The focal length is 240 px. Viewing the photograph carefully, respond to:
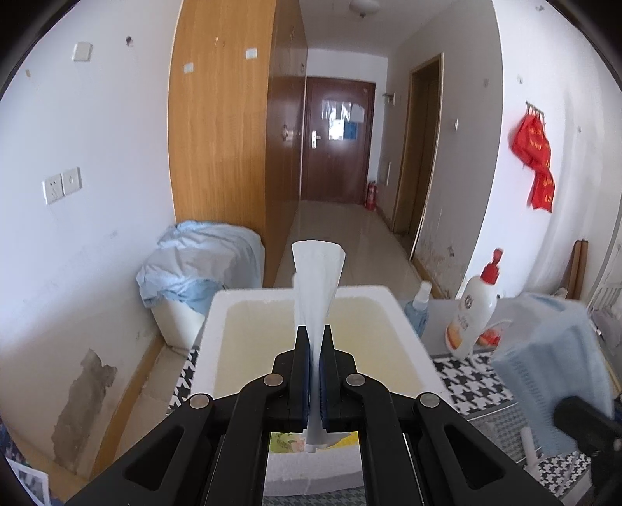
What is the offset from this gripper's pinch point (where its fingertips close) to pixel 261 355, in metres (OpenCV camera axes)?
(-0.055, 0.059, 0.116)

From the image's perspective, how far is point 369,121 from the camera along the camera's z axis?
3.041 m

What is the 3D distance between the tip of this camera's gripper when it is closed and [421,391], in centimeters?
9.5

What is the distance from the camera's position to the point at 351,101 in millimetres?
2891

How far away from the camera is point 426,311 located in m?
0.335

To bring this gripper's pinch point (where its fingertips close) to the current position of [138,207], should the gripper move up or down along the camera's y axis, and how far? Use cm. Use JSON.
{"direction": "up", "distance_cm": 34.4}

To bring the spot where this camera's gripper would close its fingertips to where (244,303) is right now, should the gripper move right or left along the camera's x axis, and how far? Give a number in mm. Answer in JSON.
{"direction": "left", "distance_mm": 65}

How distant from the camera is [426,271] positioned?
6.229 ft

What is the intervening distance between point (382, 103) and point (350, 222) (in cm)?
200.1

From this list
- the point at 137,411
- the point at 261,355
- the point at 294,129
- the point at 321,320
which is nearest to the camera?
the point at 321,320

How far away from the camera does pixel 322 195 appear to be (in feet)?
12.138

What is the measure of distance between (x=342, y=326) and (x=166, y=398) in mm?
1164

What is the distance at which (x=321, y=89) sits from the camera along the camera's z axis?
2.803 m

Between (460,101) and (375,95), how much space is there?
2.182m

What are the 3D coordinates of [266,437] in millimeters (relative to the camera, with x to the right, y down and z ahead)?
(-14, 50, 59)

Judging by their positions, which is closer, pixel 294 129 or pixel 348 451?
pixel 348 451

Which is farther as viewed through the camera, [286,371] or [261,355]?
[261,355]

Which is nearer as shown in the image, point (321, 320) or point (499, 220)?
point (321, 320)

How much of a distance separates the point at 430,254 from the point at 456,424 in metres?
2.019

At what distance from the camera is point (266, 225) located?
1347mm

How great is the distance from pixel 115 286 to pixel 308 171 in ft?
10.646

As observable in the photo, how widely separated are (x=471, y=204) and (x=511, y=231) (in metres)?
0.338

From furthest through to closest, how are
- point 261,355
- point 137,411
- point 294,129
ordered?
point 294,129, point 137,411, point 261,355

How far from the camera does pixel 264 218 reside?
130.7 centimetres

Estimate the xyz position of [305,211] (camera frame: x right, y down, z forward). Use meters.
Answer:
(-0.102, -0.831, 3.299)

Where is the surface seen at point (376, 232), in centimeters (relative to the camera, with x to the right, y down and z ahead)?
(77.1, -46.0, 279.5)

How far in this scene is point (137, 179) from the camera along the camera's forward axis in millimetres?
866
